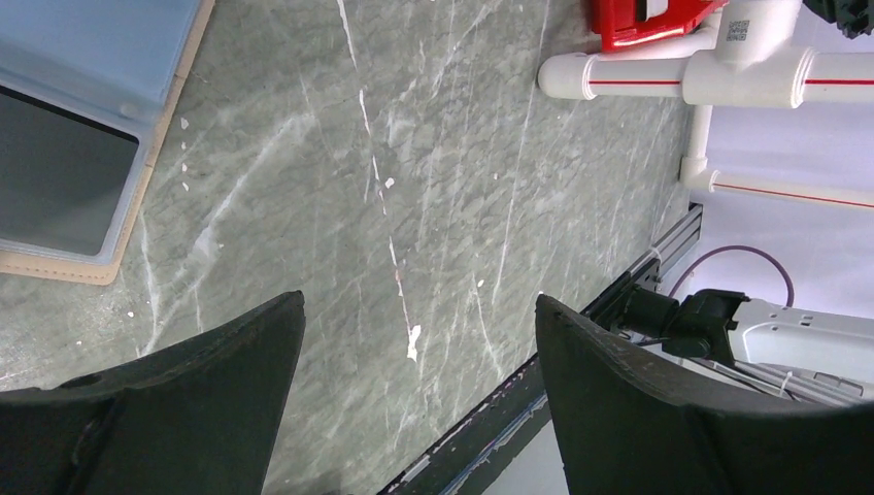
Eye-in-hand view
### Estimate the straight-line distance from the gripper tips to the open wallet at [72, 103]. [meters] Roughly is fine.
0.16 m

